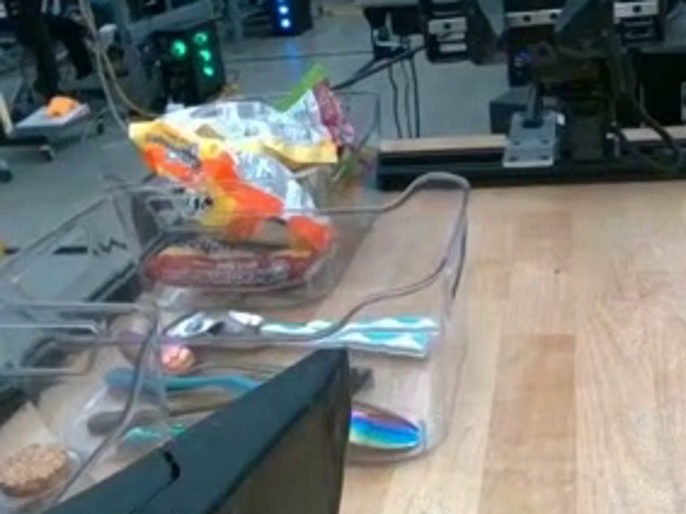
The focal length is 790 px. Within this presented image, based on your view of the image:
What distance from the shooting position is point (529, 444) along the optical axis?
0.413 metres

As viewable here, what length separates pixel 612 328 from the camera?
19.77 inches

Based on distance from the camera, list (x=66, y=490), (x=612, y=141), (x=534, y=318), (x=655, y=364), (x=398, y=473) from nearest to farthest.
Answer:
(x=66, y=490)
(x=398, y=473)
(x=655, y=364)
(x=534, y=318)
(x=612, y=141)

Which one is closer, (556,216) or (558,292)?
(558,292)

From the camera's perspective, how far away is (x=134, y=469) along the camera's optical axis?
0.075 metres

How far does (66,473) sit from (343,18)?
535.8 cm

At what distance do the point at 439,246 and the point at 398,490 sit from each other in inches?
11.40

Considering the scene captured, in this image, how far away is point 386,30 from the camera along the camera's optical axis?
1225 mm

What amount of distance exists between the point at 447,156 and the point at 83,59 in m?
4.326

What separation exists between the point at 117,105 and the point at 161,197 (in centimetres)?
426.7

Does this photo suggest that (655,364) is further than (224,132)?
No

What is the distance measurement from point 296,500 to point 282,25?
18.253 feet

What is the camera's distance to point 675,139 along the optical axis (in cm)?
78.9

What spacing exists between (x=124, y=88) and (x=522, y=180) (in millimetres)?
4360

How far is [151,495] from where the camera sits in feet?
0.226

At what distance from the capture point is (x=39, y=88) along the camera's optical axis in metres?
4.607

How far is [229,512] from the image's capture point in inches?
2.71

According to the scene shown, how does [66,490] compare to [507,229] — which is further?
[507,229]

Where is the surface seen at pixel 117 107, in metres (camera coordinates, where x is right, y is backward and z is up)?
(-1.241, -4.628, 0.844)

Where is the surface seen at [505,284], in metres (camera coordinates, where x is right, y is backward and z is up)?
(0.123, -0.579, -0.021)

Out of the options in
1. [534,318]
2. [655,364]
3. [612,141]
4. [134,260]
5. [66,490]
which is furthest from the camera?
[612,141]

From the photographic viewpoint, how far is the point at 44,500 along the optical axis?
1.200ft

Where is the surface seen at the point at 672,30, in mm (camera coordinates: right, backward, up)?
(454, -1018, 313)
